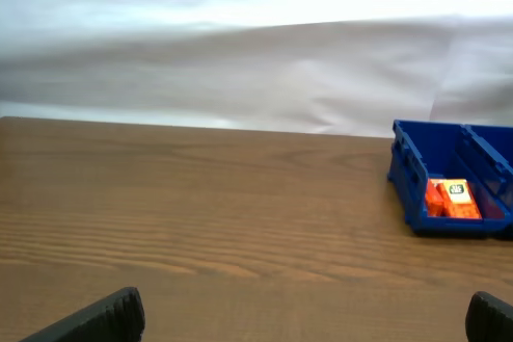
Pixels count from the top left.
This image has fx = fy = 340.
To reach the orange box at (461, 208), the hand has to go right.
The forward distance from the fingertips along the approach axis to the orange box at (461, 208) is 28 centimetres.
